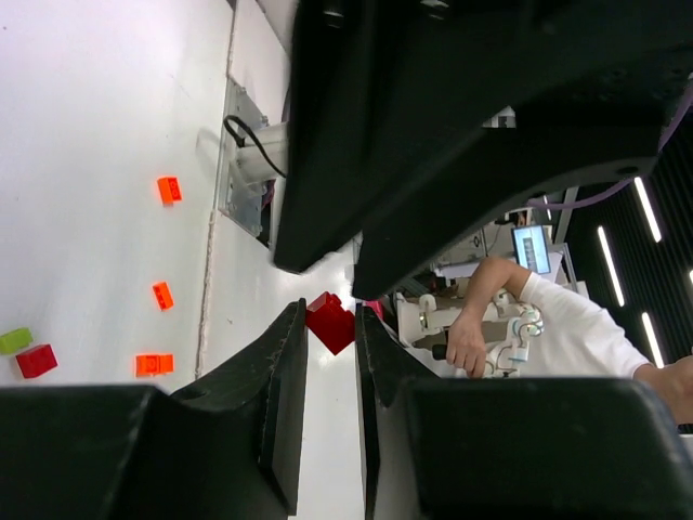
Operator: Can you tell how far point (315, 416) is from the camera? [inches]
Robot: 26.0 inches
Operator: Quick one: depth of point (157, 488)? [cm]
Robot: 4.0 centimetres
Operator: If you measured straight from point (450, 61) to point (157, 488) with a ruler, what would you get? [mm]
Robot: 106 millimetres
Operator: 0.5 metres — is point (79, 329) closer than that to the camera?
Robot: yes
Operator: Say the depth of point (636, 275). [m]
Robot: 3.869 metres
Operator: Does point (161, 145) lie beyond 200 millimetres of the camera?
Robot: yes
